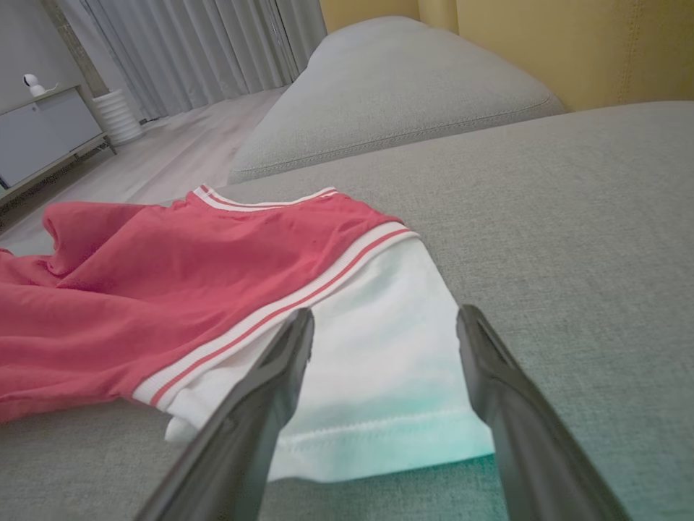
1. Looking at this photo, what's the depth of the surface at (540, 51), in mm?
627
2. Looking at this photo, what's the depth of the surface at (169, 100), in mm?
3631
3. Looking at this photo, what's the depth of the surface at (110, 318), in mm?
196
